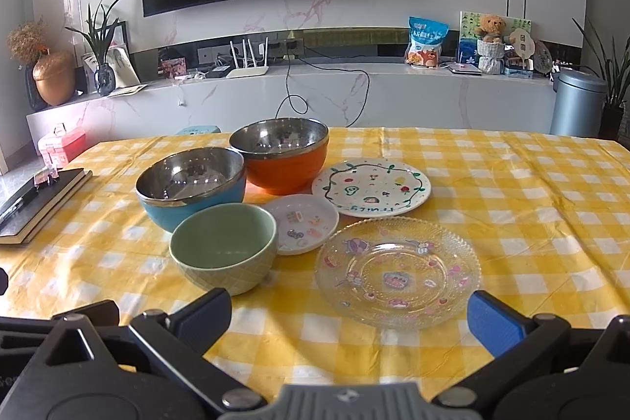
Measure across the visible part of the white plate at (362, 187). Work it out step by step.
True span ≈ 15.2 cm
Edges: (312, 188), (431, 188)
Span in pixels = 431 - 312 = 119 px
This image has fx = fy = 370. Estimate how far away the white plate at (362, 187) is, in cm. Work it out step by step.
Depth = focal length * true span / span in pixels = 370 * 15.2 / 119 = 47.3 cm
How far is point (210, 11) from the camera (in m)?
1.685
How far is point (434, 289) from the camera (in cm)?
32.2
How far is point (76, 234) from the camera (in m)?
0.407
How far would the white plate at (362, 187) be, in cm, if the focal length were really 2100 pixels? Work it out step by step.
Depth = focal length * true span / span in pixels = 2100 * 15.2 / 119 = 268.2 cm
